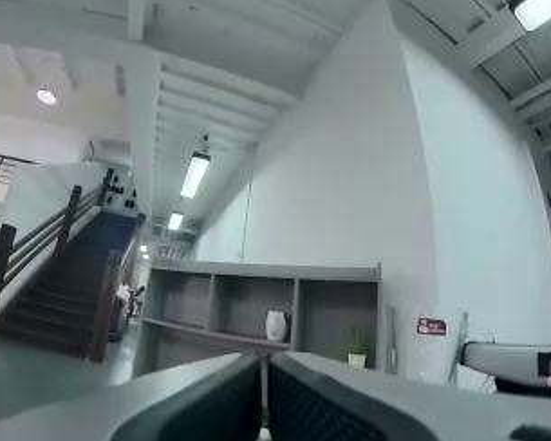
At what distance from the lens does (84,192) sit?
520.7cm

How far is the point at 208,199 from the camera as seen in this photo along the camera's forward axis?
4.633 m

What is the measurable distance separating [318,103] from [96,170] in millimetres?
6135

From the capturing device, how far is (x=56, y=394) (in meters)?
1.643

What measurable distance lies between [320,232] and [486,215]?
2.551 ft

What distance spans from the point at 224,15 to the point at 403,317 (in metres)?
2.018

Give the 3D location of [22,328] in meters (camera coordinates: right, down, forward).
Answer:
(-3.103, 1.325, 2.465)

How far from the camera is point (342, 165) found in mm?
1353

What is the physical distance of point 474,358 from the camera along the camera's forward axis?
0.651ft

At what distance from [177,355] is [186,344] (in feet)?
0.222

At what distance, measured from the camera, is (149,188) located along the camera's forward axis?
12.760 feet

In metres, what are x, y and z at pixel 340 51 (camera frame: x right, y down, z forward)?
(0.433, -1.111, 1.611)

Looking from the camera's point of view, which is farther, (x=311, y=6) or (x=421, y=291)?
(x=311, y=6)

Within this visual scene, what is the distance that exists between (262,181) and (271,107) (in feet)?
2.280

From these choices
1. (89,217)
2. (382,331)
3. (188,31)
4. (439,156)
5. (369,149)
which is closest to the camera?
(382,331)

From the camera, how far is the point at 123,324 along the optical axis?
13.455 feet

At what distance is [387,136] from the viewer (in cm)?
107.2

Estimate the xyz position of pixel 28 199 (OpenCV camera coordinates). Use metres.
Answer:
(-3.402, -0.300, 2.954)

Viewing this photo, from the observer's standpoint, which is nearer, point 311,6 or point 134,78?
point 311,6

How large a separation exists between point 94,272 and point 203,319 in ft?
13.424

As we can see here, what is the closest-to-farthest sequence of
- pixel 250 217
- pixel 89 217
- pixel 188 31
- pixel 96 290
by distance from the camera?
pixel 188 31 < pixel 250 217 < pixel 96 290 < pixel 89 217

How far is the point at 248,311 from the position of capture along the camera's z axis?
1.013 meters
